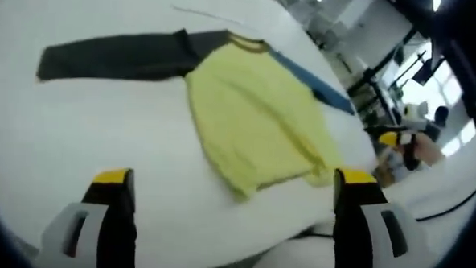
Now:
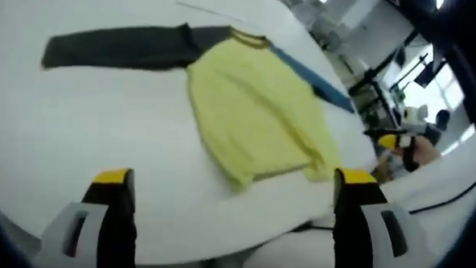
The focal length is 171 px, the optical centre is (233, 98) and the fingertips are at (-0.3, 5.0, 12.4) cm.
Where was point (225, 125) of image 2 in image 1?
[227, 134]
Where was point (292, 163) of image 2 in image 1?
[294, 171]
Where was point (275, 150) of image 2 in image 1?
[277, 157]
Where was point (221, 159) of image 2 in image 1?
[224, 171]
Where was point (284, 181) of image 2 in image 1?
[286, 187]
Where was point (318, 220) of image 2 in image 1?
[320, 224]
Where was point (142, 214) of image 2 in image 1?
[143, 217]
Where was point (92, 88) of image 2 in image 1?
[91, 101]
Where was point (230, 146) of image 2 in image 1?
[233, 157]
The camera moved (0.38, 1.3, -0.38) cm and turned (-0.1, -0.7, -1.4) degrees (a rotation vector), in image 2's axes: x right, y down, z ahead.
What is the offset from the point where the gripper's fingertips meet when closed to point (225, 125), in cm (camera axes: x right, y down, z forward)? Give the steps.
Same point in image 1: (227, 134)
Lens distortion: small
Without the rotation = (227, 134) rotated by (0.1, 0.7, 1.4) degrees = (228, 134)
Shift in y = 134 - 125 = 9 px, too small to triangulate
Estimated depth ≈ 25.9 cm
Right of the camera = (x - centre x) × depth / focal length = (225 - 233) × 25.9 / 171 = -1.2 cm
Down from the camera = (y - centre y) × depth / focal length = (125 - 98) × 25.9 / 171 = 4.1 cm
From the fingertips = (right, down, depth) - fingertips = (-1.2, 4.1, 25.9) - (-0.3, 5.0, 12.4) = (-0.9, -0.9, 13.5) cm
Would the fingertips close on that exact spot? no
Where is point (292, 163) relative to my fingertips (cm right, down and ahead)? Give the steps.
Same point in image 1: (294, 171)
Lens distortion: too large to triangulate
Estimated depth ≈ 27.0 cm
Right of the camera ≈ 10.2 cm
Down from the camera ≈ 11.3 cm
From the fingertips = (right, down, depth) - fingertips = (10.2, 11.3, 27.0) - (-0.3, 5.0, 12.4) = (10.5, 6.3, 14.6) cm
Would the fingertips close on that exact spot? no
